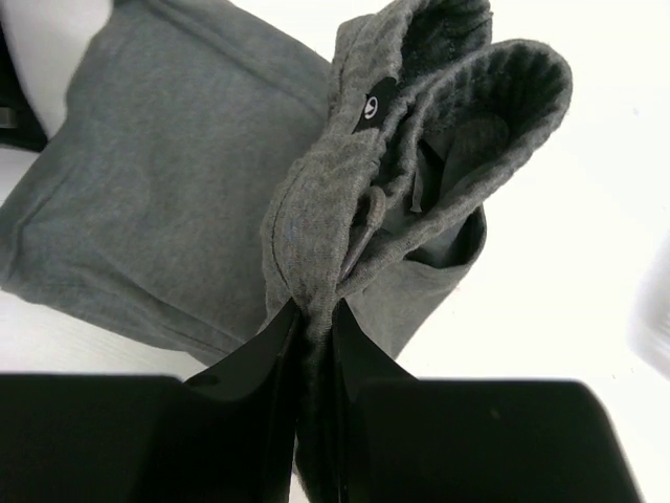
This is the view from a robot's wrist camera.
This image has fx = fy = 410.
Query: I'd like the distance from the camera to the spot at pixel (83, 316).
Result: Approximately 11.9 in.
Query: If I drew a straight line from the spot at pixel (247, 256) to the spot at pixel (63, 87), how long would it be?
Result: Approximately 6.7 in.
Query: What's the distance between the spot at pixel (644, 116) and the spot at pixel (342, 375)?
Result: Approximately 16.8 in.
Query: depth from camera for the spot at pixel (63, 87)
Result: Approximately 10.8 in.
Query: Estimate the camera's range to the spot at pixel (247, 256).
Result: Approximately 12.5 in.
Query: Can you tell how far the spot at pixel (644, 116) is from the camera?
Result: Approximately 14.4 in.
